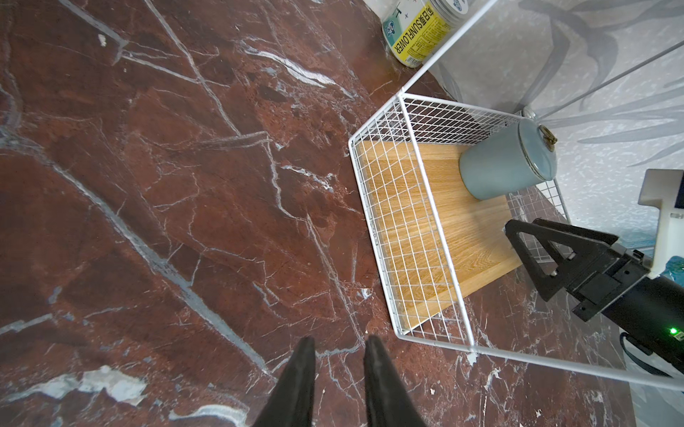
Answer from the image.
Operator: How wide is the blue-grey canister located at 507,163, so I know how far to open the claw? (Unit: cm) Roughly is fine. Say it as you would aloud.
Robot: eight centimetres
